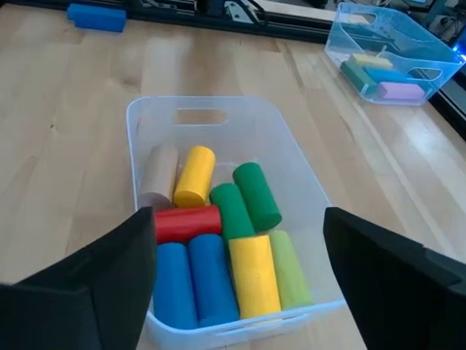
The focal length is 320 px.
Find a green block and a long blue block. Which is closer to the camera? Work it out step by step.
Green block: at (360, 79), depth ≈ 50.0 cm
Long blue block: at (216, 299), depth ≈ 21.7 cm
Depths: 21.7 < 50.0
Closer to the camera: long blue block
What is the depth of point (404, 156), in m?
0.417
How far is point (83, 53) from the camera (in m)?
0.452
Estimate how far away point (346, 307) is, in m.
0.261
